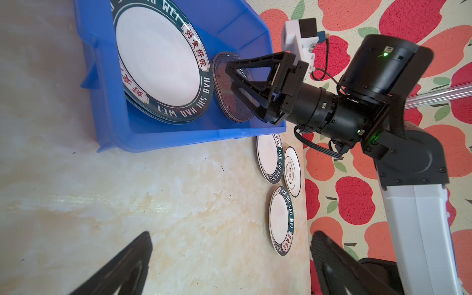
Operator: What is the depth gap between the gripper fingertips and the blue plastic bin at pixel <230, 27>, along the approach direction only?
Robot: Around 36.7 cm
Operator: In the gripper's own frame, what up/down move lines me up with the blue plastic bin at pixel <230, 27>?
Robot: Up 14.1 cm
